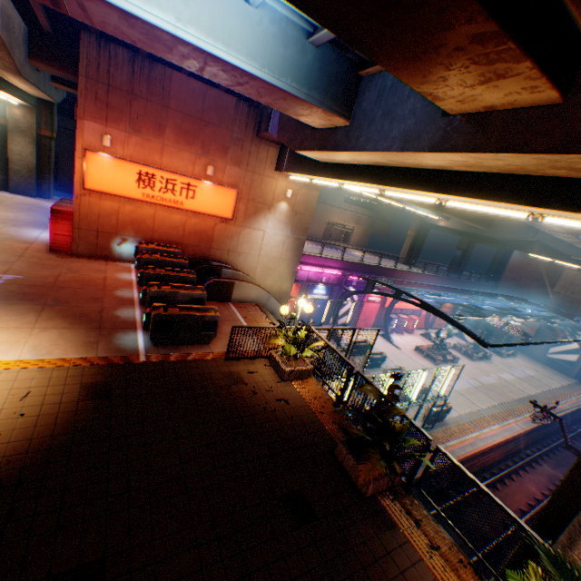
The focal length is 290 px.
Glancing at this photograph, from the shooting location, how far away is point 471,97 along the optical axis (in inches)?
212

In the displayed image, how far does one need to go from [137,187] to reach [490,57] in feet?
44.7

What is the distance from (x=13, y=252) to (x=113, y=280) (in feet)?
14.0

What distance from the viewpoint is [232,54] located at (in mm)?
6898

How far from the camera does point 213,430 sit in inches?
248

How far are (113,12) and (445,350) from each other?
33.3 m

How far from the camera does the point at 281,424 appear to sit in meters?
7.00

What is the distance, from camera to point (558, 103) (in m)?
4.78

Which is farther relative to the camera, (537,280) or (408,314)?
(537,280)

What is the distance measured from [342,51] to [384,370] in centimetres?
1969

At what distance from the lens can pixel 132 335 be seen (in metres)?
8.80

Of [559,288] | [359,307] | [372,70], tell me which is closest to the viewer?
[372,70]

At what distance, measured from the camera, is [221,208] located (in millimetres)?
15492

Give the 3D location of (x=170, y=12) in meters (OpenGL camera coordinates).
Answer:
(-2.53, 5.85, -6.11)

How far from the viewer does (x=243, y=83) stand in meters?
8.09

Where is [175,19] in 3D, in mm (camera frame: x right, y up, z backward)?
(-2446, 5772, -6188)

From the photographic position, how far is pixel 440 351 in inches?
1152

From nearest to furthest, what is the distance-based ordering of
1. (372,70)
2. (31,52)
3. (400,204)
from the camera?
(372,70) → (31,52) → (400,204)

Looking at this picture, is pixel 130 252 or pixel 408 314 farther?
pixel 408 314

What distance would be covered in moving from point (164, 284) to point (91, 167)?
22.7ft

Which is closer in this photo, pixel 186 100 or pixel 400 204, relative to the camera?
pixel 186 100

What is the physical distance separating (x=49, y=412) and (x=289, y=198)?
14.8 meters

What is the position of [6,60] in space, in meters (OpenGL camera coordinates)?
(-10.91, 8.85, -11.17)
